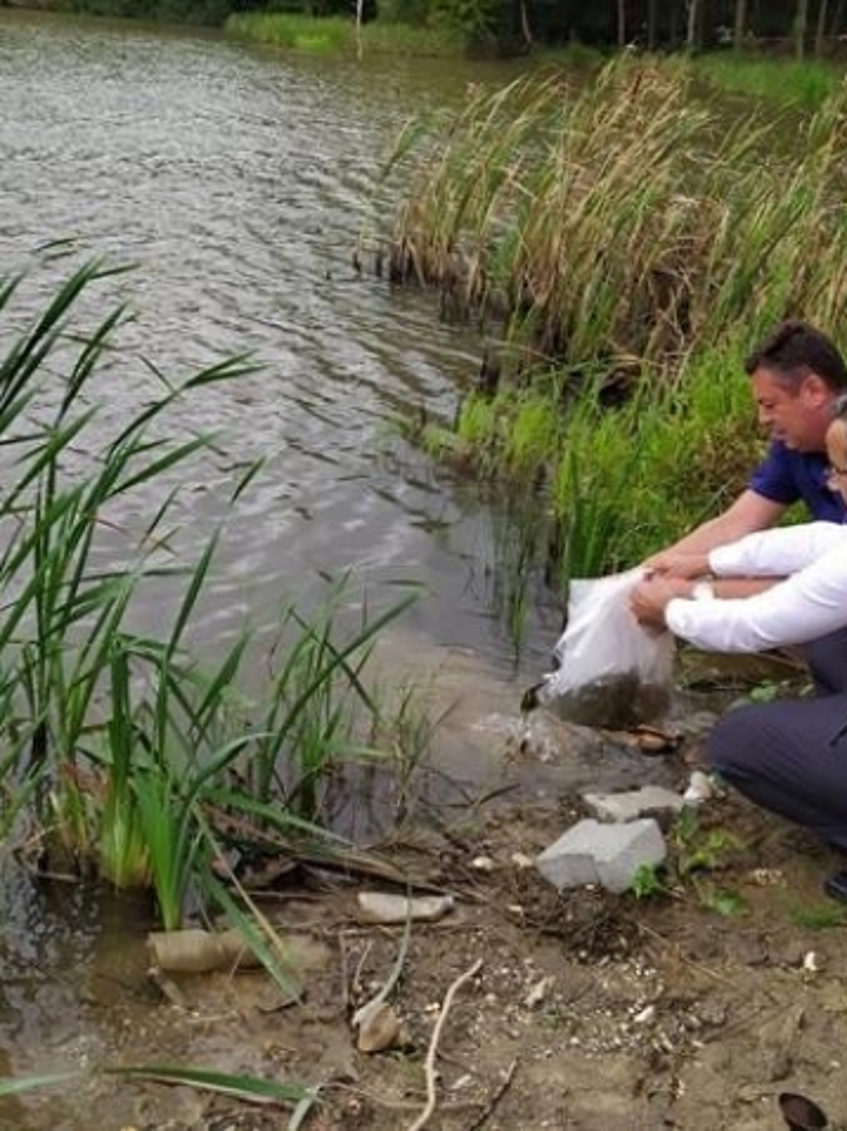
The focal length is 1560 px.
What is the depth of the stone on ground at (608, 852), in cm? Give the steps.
Edge pixels: (535, 858), (666, 857)
Physical size ≈ 28.9 cm
Size in the image = √((666 - 535)² + (858 - 857)²) = 131 px
Distance from the camera = focal length × physical size / size in the image = 1560 × 28.9 / 131 = 344.2 cm
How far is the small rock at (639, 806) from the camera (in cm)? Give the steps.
Edge pixels: (585, 809), (683, 798)
Physical size ≈ 24.1 cm
Size in the image = √((683 - 585)² + (809 - 798)²) = 99 px
Distance from the camera = focal length × physical size / size in the image = 1560 × 24.1 / 99 = 379.8 cm
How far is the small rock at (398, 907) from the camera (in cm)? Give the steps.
Edge pixels: (355, 902), (453, 908)
Physical size ≈ 21.0 cm
Size in the image = √((453 - 355)² + (908 - 902)²) = 98 px
Distance from the camera = focal length × physical size / size in the image = 1560 × 21.0 / 98 = 334.3 cm
